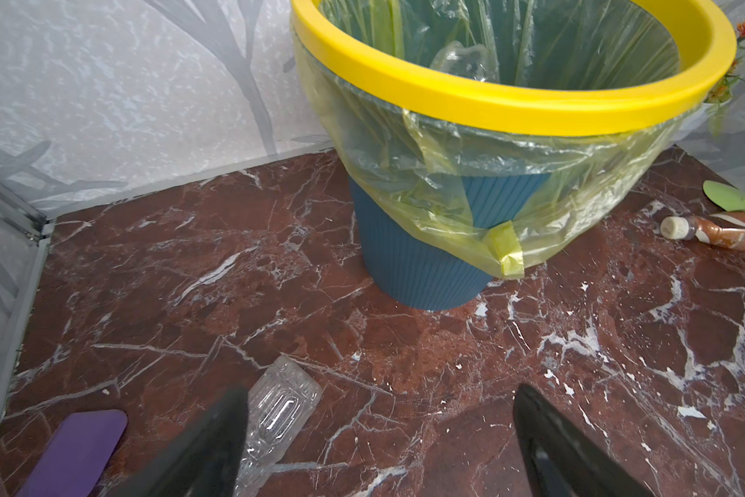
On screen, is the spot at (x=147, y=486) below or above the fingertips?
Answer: The spot at (x=147, y=486) appears below the fingertips in the picture.
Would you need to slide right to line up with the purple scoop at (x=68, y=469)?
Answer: Nope.
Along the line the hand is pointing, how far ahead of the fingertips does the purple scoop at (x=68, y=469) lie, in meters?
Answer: I'd say 0.087 m.
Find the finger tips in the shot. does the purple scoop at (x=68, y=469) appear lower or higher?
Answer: The purple scoop at (x=68, y=469) is lower in the shot.
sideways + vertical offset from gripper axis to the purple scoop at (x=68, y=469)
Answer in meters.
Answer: It's 0.291 m left and 0.216 m down.
